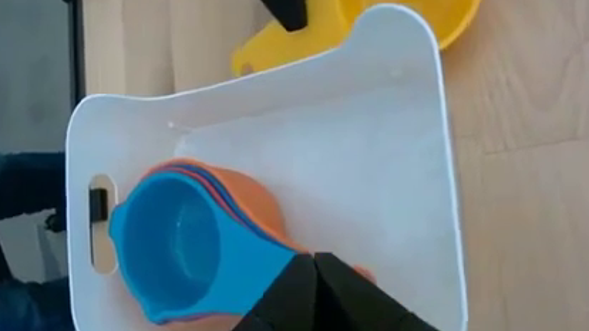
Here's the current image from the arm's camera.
[INFO] the light blue cup at pixel (181, 250) depth: 9.5 in
[INFO] 3D distance between the point at (359, 201) and the light blue cup at pixel (181, 250): 3.9 in
[INFO] which farther the point at (39, 101) or the point at (78, 6): The point at (39, 101)
